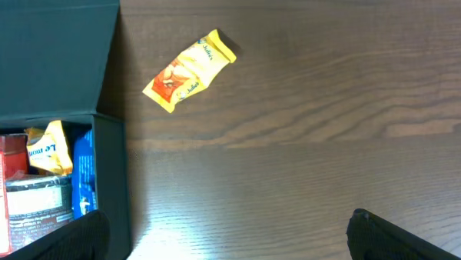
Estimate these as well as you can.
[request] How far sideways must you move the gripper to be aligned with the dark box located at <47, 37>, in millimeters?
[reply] left 235
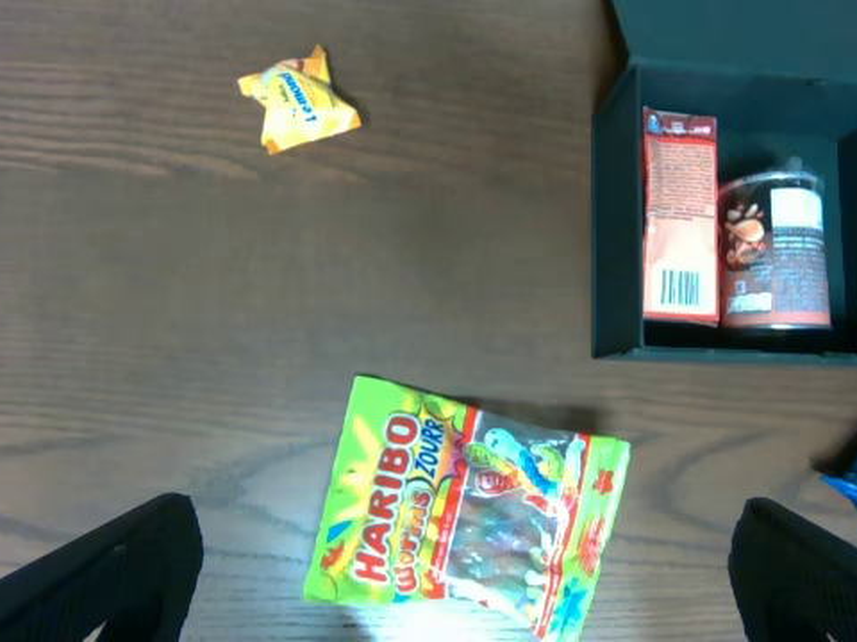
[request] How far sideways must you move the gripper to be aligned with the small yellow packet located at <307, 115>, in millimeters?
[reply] left 102
